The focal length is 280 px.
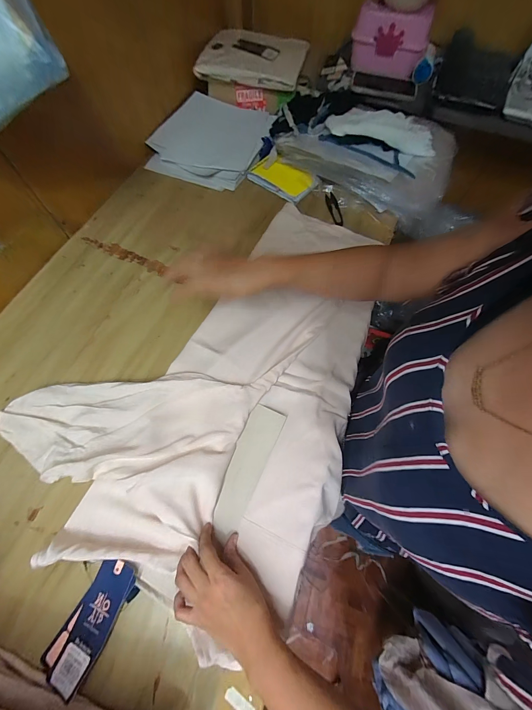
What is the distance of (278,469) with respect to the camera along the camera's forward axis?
15.39 inches

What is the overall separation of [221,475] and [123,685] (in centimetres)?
22.9

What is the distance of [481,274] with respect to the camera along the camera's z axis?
0.747 ft

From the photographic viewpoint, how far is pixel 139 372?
1.472ft

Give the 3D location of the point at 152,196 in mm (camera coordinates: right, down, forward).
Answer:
(-246, -345, 599)

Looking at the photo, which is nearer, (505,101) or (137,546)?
(137,546)

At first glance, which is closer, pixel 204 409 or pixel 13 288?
pixel 204 409

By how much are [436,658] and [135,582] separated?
66.2 cm

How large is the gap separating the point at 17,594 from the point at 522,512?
0.516 m

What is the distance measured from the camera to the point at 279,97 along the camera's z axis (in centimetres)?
69.4

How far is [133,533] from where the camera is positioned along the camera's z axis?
0.348 m

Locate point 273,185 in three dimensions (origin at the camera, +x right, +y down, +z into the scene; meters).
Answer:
(0.016, -0.379, 0.614)

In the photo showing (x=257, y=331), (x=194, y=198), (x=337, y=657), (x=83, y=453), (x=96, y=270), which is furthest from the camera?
(x=337, y=657)

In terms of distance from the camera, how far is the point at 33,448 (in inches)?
15.04

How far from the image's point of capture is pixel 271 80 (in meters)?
0.665

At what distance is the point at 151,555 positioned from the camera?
333 millimetres

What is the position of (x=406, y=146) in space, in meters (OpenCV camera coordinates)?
(0.307, -0.457, 0.602)

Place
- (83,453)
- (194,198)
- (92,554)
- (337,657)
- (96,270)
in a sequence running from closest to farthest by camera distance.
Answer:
(92,554) → (83,453) → (96,270) → (194,198) → (337,657)

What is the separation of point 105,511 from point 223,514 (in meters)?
0.152

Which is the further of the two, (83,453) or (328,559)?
(328,559)

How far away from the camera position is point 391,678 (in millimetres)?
606

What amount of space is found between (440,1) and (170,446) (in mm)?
1067

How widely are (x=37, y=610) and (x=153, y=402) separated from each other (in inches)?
10.51
